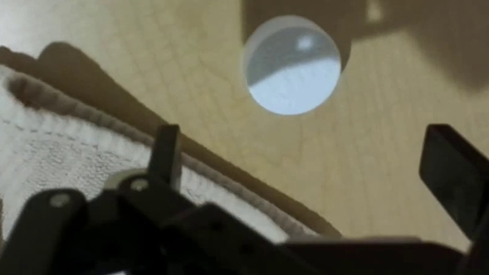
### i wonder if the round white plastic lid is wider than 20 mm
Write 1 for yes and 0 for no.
1

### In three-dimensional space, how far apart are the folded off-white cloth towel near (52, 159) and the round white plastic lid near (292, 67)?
Measured point to point, the folded off-white cloth towel and the round white plastic lid are 116 mm apart.

